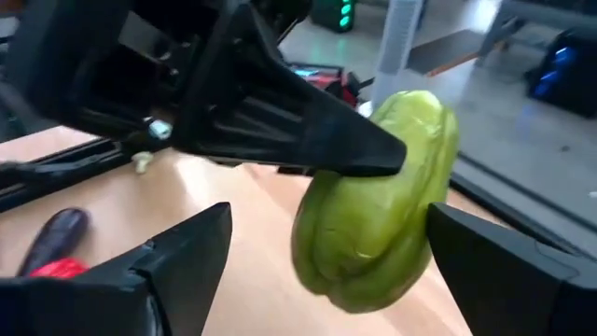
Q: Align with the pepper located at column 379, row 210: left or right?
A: right
